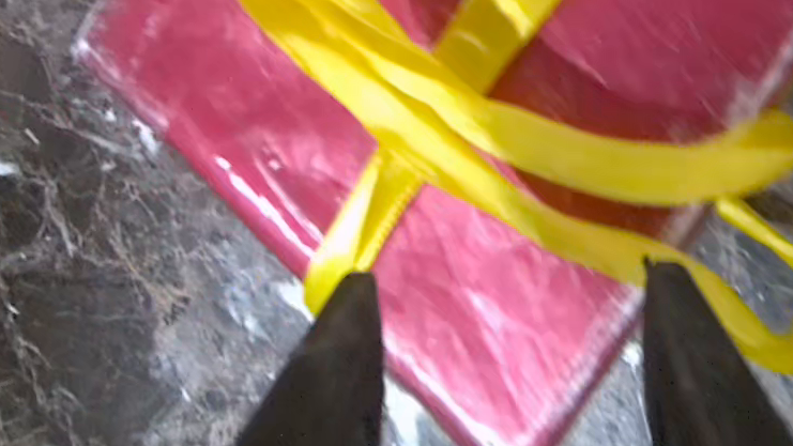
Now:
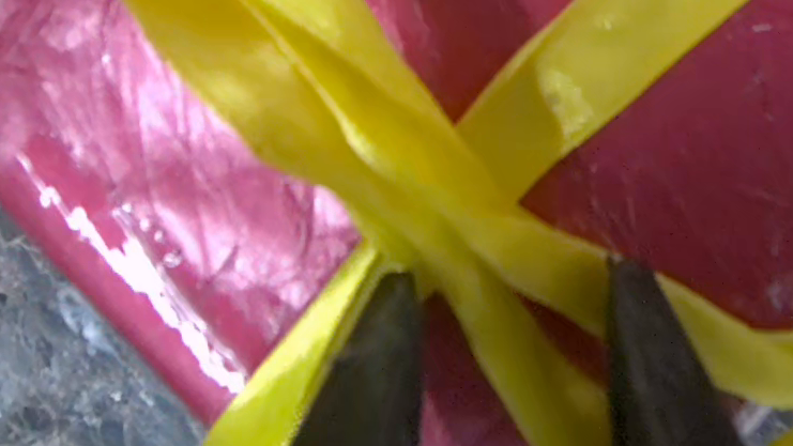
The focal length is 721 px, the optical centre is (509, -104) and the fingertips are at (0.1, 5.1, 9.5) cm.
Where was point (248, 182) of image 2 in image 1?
[319, 107]
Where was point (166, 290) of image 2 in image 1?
[273, 187]
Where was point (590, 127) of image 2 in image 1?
[529, 34]
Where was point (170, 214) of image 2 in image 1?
[271, 134]
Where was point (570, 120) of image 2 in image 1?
[515, 30]
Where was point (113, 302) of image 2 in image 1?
[242, 205]
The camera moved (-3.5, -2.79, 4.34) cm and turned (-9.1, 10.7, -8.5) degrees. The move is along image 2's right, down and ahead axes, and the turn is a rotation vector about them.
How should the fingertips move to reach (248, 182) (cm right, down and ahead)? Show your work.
In image 1: (319, 107)
Lens distortion: small
Corrected for the turn = (319, 107) rotated by (9.1, -10.7, 8.5) degrees = (152, -43)
Parallax in y = -43 - 182 = -225 px
Pixels from centre = -43 - (-104) = 61 px
Depth = (focal length × move down - pixels from centre × move ahead) / parallax = (721 × (-2.79) - 61 × 4.34) / (-225) = (-2011.59 - 264.74) / (-225) = -2276.33 / (-225) = 10.1 cm
Right of the camera ≈ -3.7 cm
Down from the camera ≈ 3.7 cm
From the fingertips = (right, down, depth) - fingertips = (-3.7, 3.7, 10.1) - (0.1, 5.1, 9.5) = (-3.8, -1.4, 0.6) cm
Between the fingers? maybe
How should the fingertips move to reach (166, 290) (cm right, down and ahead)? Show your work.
In image 1: (273, 187)
Lens distortion: small
Corrected for the turn = (273, 187) rotated by (9.1, -10.7, 8.5) degrees = (93, 31)
Parallax in y = 31 - 290 = -259 px
Pixels from centre = 31 - (-104) = 135 px
Depth = (focal length × move down - pixels from centre × move ahead) / parallax = (721 × (-2.79) - 135 × 4.34) / (-259) = (-2011.59 - 585.9) / (-259) = -2597.49 / (-259) = 10.0 cm
Right of the camera ≈ -4.8 cm
Down from the camera ≈ 5.1 cm
From the fingertips = (right, down, depth) - fingertips = (-4.8, 5.1, 10.0) - (0.1, 5.1, 9.5) = (-4.9, 0.0, 0.5) cm
Between the fingers? maybe
